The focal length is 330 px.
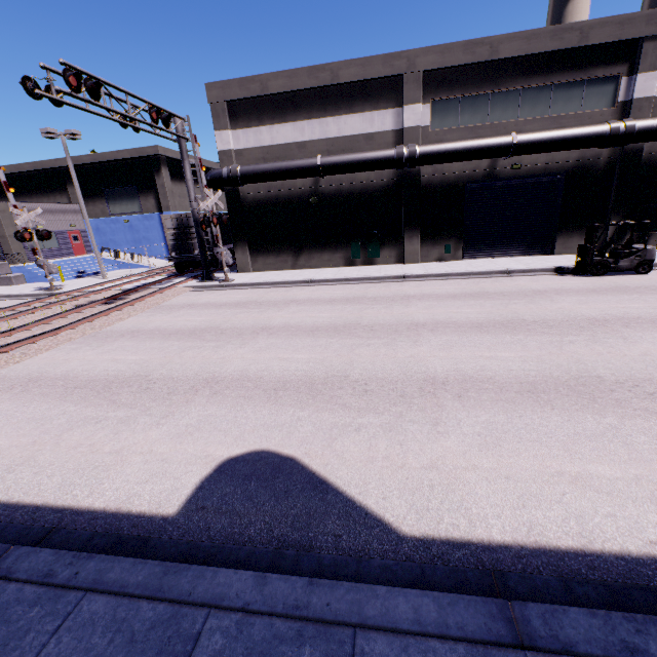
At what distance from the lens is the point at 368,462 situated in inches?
187

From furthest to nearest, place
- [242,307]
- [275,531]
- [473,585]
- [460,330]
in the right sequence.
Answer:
[242,307] > [460,330] > [275,531] > [473,585]

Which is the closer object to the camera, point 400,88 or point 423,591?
point 423,591

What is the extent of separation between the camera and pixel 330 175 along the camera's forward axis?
1862 cm

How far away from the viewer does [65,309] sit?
16203 millimetres

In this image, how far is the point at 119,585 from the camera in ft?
10.1

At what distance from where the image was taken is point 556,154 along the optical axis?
17.6 meters

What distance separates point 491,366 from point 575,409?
6.08ft

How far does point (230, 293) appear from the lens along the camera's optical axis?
17.5 m

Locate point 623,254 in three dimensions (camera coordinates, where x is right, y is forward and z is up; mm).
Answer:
(12620, 14047, 3182)

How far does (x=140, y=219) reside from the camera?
33844mm

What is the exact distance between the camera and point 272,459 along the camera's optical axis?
4973mm

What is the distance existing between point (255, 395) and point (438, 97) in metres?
18.9

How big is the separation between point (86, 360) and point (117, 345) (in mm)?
1197

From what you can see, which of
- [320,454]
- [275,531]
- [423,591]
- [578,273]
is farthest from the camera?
[578,273]

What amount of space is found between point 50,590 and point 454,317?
1049cm

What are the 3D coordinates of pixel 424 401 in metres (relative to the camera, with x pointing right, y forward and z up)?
(1.79, 6.13, -1.37)

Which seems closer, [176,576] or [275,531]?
[176,576]

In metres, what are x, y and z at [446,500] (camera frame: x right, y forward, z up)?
(1.44, 4.03, -2.11)

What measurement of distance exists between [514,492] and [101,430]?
6811mm

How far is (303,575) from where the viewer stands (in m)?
3.25

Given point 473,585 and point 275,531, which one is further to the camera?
point 275,531

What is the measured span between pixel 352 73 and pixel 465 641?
72.1 feet
